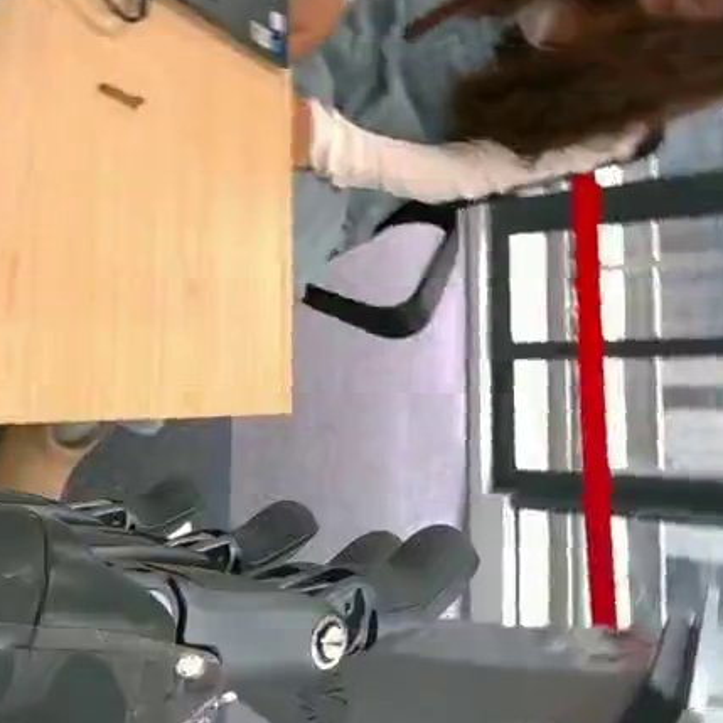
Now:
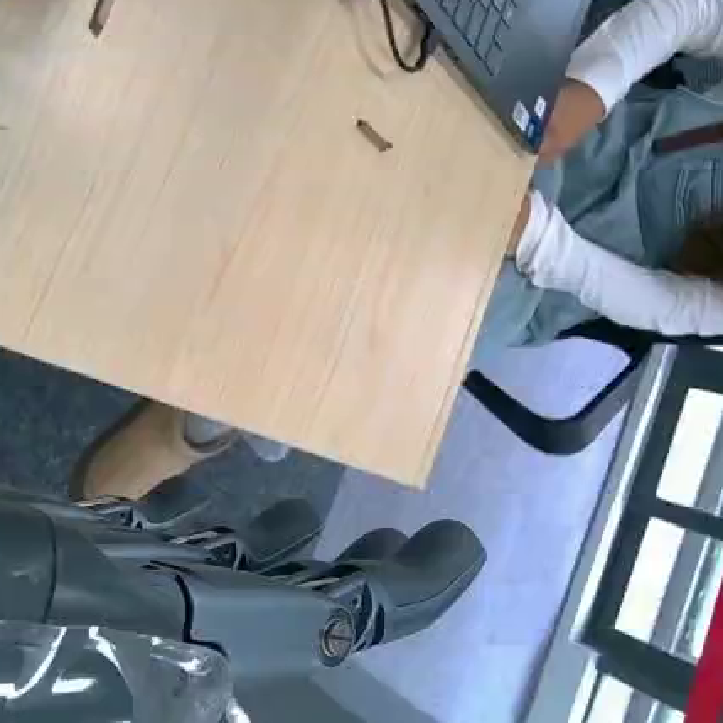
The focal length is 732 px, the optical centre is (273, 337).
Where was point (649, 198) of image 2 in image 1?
[416, 80]
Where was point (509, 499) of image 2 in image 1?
[393, 390]
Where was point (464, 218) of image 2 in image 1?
[241, 148]
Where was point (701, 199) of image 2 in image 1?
[460, 70]
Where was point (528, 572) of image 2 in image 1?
[430, 448]
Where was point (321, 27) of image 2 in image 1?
[26, 2]
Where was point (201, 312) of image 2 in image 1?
[4, 323]
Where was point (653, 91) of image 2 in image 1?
out of view
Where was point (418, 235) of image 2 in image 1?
[202, 177]
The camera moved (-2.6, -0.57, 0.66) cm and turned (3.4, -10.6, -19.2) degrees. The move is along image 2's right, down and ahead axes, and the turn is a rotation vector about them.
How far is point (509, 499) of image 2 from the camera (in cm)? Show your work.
Match in image 1: (393, 390)
Lens distortion: small
With the camera's turn undone = (393, 390) rotated by (-3.4, 10.6, 19.2) degrees = (504, 499)
Shift in x = 504 - 509 = -5 px, too small to triangulate
Depth ≈ 268.4 cm
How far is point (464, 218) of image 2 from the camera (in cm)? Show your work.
Match in image 1: (241, 148)
Lens distortion: small
With the camera's turn undone = (241, 148) rotated by (-3.4, 10.6, 19.2) degrees = (431, 213)
Shift in x = 431 - 464 = -33 px
Pixels from centre = 431 - 273 = 158 px
Depth = (focal length * move right - pixels from centre * move ahead) / shift = (732 * (-2.6) - 158 * 0.66) / (-33) = (-1903.2 - 104.28) / (-33) = -2007.48 / (-33) = 60.8 cm
